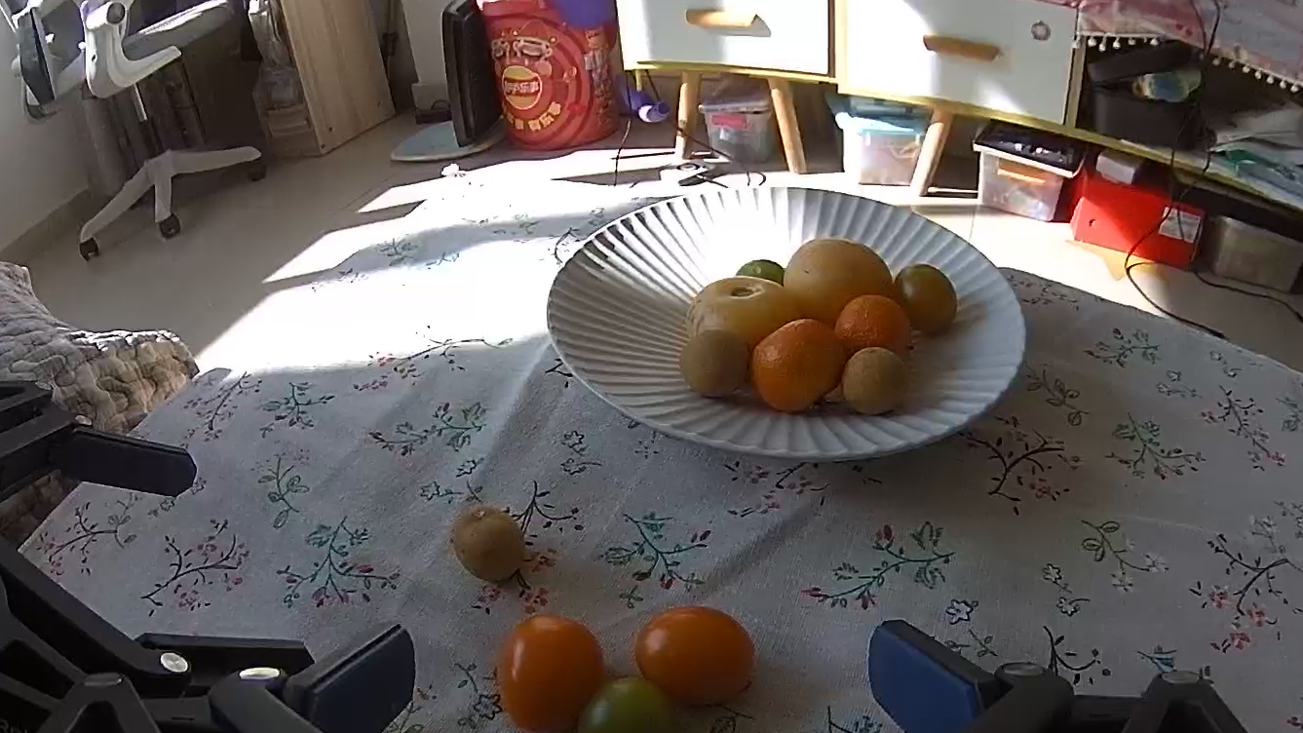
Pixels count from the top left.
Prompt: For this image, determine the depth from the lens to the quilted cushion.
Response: I'd say 34.5 centimetres.

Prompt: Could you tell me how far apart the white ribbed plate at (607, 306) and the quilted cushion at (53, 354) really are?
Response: roughly 35.8 centimetres

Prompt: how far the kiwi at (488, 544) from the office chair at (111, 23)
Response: Around 161.5 centimetres.

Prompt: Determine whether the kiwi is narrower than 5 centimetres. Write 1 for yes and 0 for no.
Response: 1

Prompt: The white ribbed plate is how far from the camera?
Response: I'd say 32.2 centimetres.

